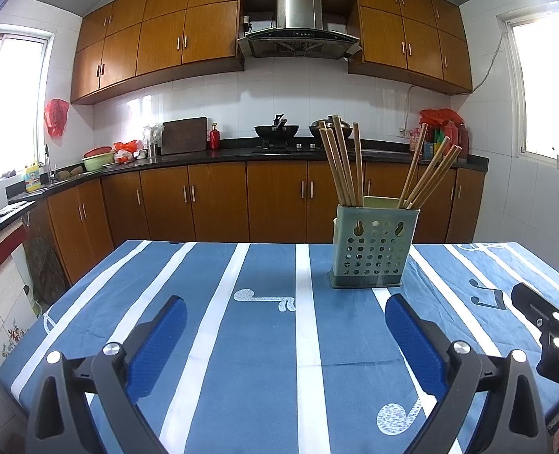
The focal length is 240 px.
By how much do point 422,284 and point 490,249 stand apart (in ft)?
1.175

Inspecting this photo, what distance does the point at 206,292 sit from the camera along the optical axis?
0.380 metres

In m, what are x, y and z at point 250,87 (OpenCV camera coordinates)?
(-0.248, -1.167, 1.767)

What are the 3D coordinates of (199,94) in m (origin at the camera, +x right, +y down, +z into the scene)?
(-0.698, -1.143, 1.774)

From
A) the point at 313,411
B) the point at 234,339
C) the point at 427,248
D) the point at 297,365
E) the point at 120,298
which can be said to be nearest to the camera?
the point at 313,411

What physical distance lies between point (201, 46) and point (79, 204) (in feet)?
4.561

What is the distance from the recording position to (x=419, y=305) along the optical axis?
328 millimetres

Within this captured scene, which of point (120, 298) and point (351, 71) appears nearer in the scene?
point (120, 298)

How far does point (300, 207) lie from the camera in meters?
1.551

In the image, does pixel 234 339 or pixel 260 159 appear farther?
pixel 260 159

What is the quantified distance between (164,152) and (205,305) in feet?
6.272

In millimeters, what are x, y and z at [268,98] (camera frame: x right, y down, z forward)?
(-96, -1067, 1806)

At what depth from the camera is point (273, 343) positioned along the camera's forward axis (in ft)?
0.920

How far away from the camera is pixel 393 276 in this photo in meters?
0.380

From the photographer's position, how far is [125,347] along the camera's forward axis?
6.6 cm

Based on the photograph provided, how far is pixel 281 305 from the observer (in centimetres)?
35.4

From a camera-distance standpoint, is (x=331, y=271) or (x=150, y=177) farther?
(x=150, y=177)

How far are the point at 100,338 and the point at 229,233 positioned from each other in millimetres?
1364

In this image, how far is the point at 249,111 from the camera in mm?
1839

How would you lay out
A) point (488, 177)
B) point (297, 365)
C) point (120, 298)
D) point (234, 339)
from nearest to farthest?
point (297, 365), point (234, 339), point (120, 298), point (488, 177)

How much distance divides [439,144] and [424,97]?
20.16 inches

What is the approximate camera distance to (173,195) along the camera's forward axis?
1.499 meters

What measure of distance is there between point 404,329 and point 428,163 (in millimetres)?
1753
